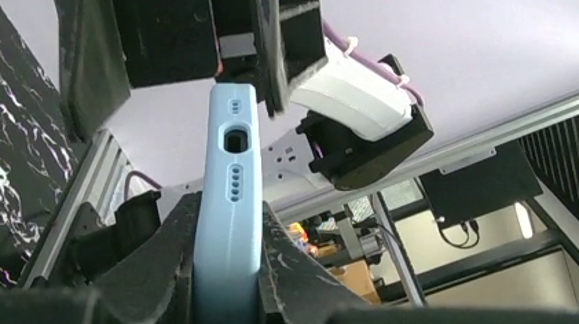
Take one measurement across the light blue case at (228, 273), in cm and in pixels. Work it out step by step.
Real span ~ 1.1 cm
Edge pixels: (194, 273), (257, 274)
Apparent span = sqrt((257 - 194)**2 + (274 - 273)**2) = 63 px
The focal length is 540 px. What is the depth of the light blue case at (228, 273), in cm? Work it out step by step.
Depth = focal length * real span / apparent span = 540 * 1.1 / 63 = 9.4 cm
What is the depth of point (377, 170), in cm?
55.8
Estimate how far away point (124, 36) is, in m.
0.221
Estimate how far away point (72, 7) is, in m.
0.168
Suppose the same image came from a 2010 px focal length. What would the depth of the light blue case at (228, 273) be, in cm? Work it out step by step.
Depth = focal length * real span / apparent span = 2010 * 1.1 / 63 = 35.1 cm
